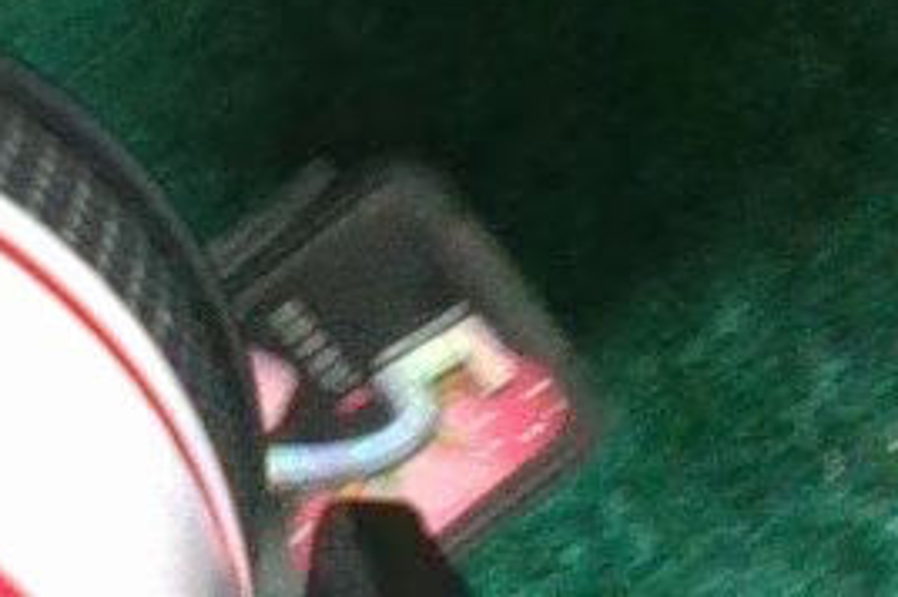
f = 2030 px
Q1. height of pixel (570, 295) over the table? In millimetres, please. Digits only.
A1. 0

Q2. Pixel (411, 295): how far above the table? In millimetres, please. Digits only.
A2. 81

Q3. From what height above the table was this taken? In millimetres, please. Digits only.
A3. 309

